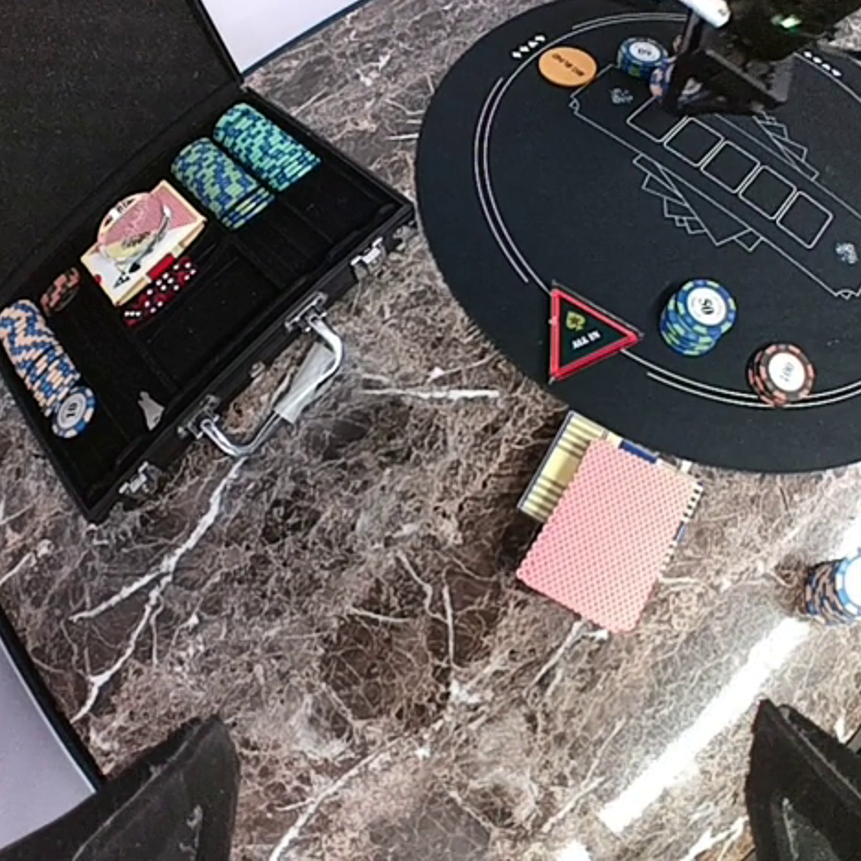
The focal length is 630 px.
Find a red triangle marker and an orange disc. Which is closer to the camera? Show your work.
Red triangle marker: pixel (589, 335), depth ≈ 39.4 cm
Orange disc: pixel (569, 68), depth ≈ 46.9 cm
Comparison: 39.4 < 46.9
Closer: red triangle marker
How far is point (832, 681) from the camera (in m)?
0.327
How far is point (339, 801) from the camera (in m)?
0.320
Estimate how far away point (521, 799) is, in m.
0.318
